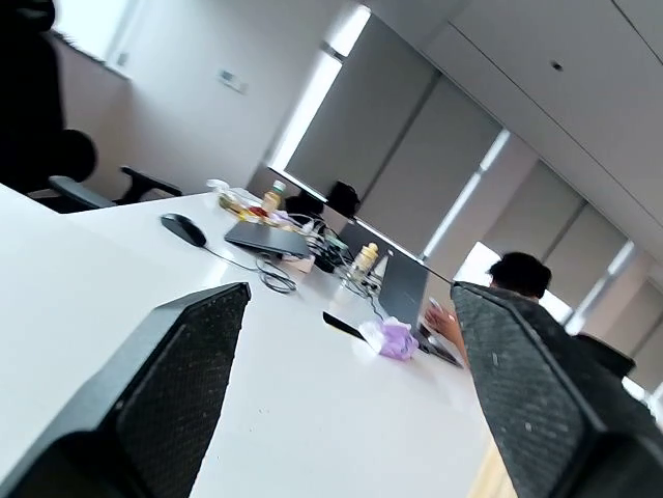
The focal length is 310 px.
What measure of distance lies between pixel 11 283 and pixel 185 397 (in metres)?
0.363

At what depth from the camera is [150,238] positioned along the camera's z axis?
1.857 ft

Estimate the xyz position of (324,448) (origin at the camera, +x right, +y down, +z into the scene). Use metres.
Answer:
(-0.020, 0.193, 0.341)

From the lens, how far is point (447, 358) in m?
1.038

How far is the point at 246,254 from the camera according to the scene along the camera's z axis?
813 millimetres

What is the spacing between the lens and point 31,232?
381mm

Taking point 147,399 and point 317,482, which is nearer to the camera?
point 147,399

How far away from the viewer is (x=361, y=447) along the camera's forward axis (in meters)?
0.379

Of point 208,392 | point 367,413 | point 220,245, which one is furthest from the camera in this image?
point 220,245

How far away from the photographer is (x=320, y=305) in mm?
792

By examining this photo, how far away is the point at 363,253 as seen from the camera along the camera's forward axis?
1368mm

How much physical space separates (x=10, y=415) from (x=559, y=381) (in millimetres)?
298

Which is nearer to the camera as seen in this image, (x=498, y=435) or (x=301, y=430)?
(x=498, y=435)

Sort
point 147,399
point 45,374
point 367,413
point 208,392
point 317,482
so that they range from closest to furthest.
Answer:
point 147,399 < point 208,392 < point 45,374 < point 317,482 < point 367,413

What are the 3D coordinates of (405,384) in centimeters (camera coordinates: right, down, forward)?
(12.9, 23.8, 65.3)

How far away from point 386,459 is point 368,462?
0.037 meters

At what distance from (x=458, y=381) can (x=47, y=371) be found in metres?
0.905

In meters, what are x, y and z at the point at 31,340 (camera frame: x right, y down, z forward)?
(-0.254, 0.058, 0.255)

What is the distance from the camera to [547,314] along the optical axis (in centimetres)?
6.7

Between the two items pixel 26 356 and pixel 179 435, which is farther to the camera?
pixel 26 356

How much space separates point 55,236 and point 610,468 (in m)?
0.549

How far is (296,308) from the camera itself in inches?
26.55

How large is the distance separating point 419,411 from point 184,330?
1.918ft
